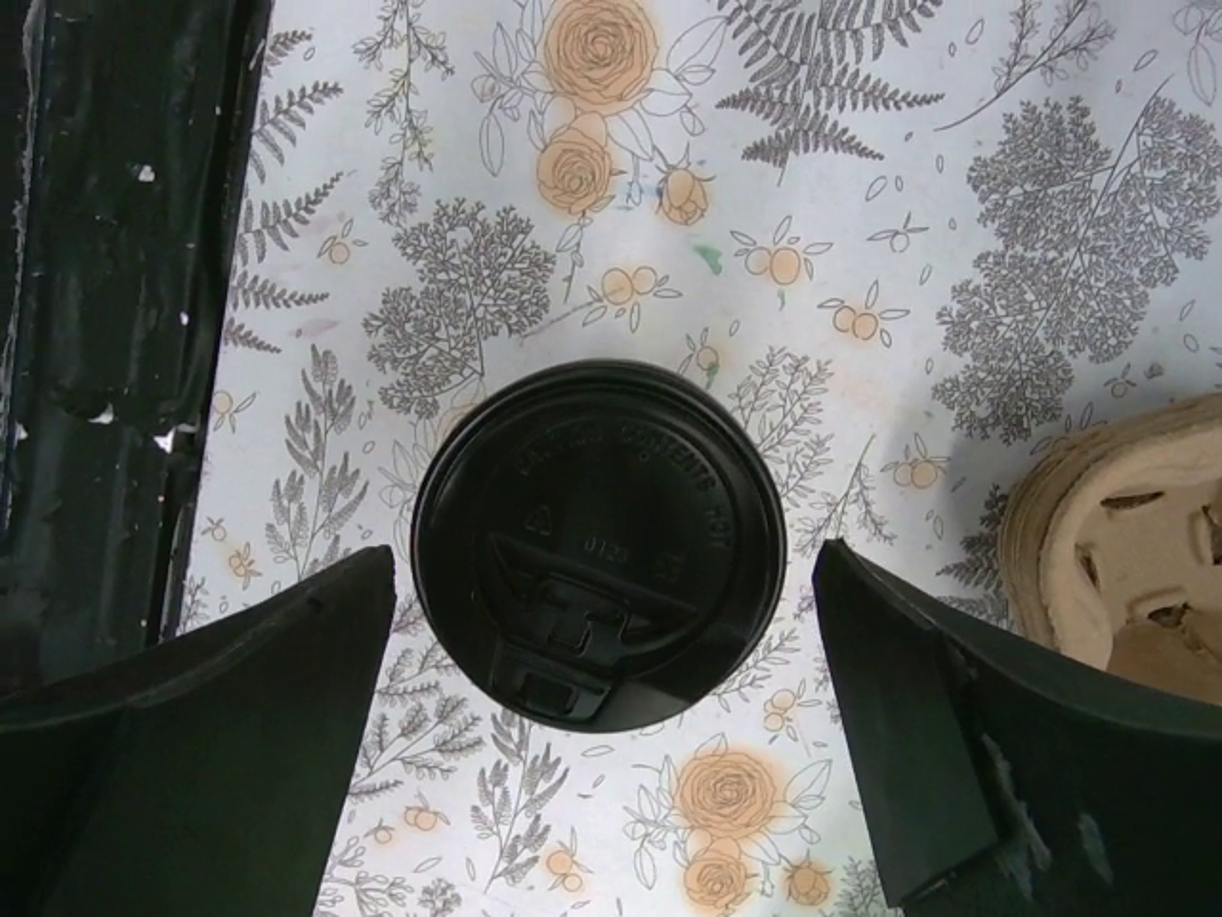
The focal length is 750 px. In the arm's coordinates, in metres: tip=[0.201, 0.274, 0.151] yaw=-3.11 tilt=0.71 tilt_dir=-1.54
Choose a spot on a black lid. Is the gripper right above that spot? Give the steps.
Black lid: at (600, 524)
Where the gripper would land: (605, 539)
Error right in the image ≈ -0.002 m
Error up in the image ≈ 0.003 m
Image right, in the arm's axes = (cos(yaw), sin(yaw)) = (cos(-3.11), sin(-3.11)) = (-1.000, -0.032)
Image up, in the arm's axes = (-sin(yaw), cos(yaw)) = (0.032, -1.000)
Move = error right · image right + error up · image up = -0.002 · (-1.000, -0.032) + 0.003 · (0.032, -1.000) = (0.002, -0.003) m
Goal = tip + move = (0.201, 0.274) + (0.002, -0.003) = (0.203, 0.271) m
Distance to move = √(0.002² + (-0.003)²) = 0.004 m
Lined up (within 0.02 m)? 0.004 < 0.02, so yes
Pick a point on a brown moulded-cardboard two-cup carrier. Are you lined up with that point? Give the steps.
Brown moulded-cardboard two-cup carrier: at (1110, 549)
Where the gripper would land: (605, 539)
Error right in the image ≈ 0.176 m
Error up in the image ≈ -0.027 m
Image right, in the arm's axes = (cos(yaw), sin(yaw)) = (cos(-3.11), sin(-3.11)) = (-1.000, -0.032)
Image up, in the arm's axes = (-sin(yaw), cos(yaw)) = (0.032, -1.000)
Move = error right · image right + error up · image up = 0.176 · (-1.000, -0.032) + (-0.027) · (0.032, -1.000) = (-0.177, 0.021) m
Goal = tip + move = (0.201, 0.274) + (-0.177, 0.021) = (0.024, 0.295) m
Distance to move = √((-0.177)² + 0.021²) = 0.178 m
Lined up (within 0.02 m)? 0.178 ≥ 0.02, so no
